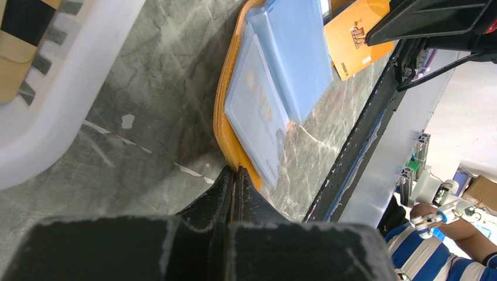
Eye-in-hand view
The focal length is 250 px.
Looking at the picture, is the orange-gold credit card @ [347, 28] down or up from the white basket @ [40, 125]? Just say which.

up

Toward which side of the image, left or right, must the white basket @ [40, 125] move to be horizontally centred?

right

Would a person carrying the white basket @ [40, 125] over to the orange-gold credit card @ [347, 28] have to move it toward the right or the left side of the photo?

right

